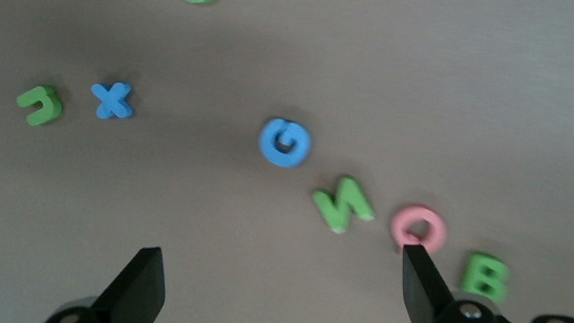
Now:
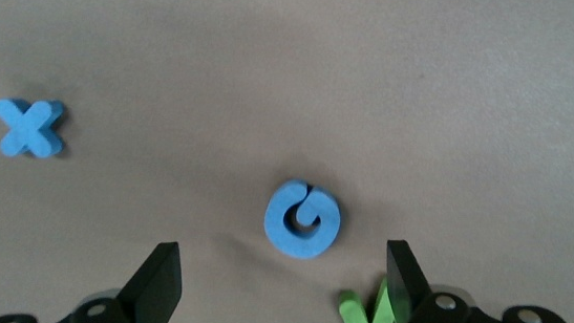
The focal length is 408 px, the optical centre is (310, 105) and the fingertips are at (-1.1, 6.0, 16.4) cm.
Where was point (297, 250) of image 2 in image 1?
[282, 161]
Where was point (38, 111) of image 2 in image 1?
[116, 89]
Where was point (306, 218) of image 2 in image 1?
[287, 141]
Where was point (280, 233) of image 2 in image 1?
[270, 151]
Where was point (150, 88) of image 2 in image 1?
[181, 69]
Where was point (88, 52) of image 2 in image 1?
[142, 50]
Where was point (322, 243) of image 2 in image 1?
[299, 156]
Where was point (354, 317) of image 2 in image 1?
[324, 203]
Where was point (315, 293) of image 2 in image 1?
[296, 189]
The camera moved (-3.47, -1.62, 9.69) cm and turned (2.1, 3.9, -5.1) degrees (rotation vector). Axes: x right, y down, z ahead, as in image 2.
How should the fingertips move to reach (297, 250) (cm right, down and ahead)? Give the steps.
Same point in image 1: (282, 161)
Lens distortion: small
With the camera's turn undone = (282, 161) rotated by (-2.1, -3.9, 5.1) degrees = (248, 173)
Disparity in y = 173 - 250 = -77 px
Pixels from centre = 173 - 105 = 68 px
Depth = (focal length × move down - pixels from centre × move ahead) / disparity = (408 × (-1.62) - 68 × 9.69) / (-77) = (-660.96 - 658.92) / (-77) = -1319.88 / (-77) = 17.1 cm
Right of the camera = (x - centre x) × depth / focal length = (297 - 310) × 17.1 / 408 = -0.5 cm
Down from the camera = (y - centre y) × depth / focal length = (250 - 105) × 17.1 / 408 = 6.1 cm
From the fingertips = (right, down, depth) - fingertips = (-0.5, 6.1, 17.1) - (-1.1, 6.0, 16.4) = (0.6, 0.1, 0.7) cm
If I closed now, would that point be between the fingertips? maybe
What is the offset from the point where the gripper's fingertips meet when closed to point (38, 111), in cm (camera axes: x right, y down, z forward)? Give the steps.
Same point in image 1: (116, 89)
Lens distortion: small
With the camera's turn undone = (116, 89) rotated by (-2.1, -3.9, 5.1) degrees = (83, 85)
Disparity in x = 83 - 38 = 45 px
Pixels from centre = 83 - 310 = -227 px
Depth = (focal length × move right - pixels from centre × move ahead) / disparity = (408 × (-3.47) - (-227) × 9.69) / 45 = (-1415.76 - (-2199.63)) / 45 = 783.87 / 45 = 17.4 cm
Right of the camera ≈ -11.8 cm
Down from the camera ≈ 0.3 cm
From the fingertips = (right, down, depth) - fingertips = (-11.8, 0.3, 17.4) - (-1.1, 6.0, 16.4) = (-10.7, -5.7, 1.0) cm
If I closed now, would that point be between the fingertips? no
